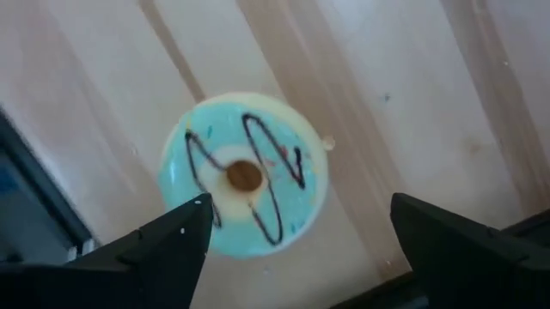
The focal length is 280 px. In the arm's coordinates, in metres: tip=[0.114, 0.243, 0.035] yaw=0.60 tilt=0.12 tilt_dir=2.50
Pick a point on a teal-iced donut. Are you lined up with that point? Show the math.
Teal-iced donut: at (245, 175)
Where the gripper would land: (301, 188)
Offset right in the picture ≈ -0.026 m
Offset up in the picture ≈ 0.004 m
Picture right, in the arm's axes = (cos(yaw), sin(yaw)) = (cos(0.60), sin(0.60)) = (0.825, 0.565)
Picture up, in the arm's axes = (-sin(yaw), cos(yaw)) = (-0.565, 0.825)
Move = offset right × picture right + offset up × picture up = -0.026 × (0.825, 0.565) + 0.004 × (-0.565, 0.825) = (-0.024, -0.011) m
New position = tip + move = (0.114, 0.243) + (-0.024, -0.011) = (0.090, 0.232) m
Length of the move = √((-0.024)² + (-0.011)²) = 0.026 m
Lined up (within 0.02 m)? 0.026 ≥ 0.02, so no
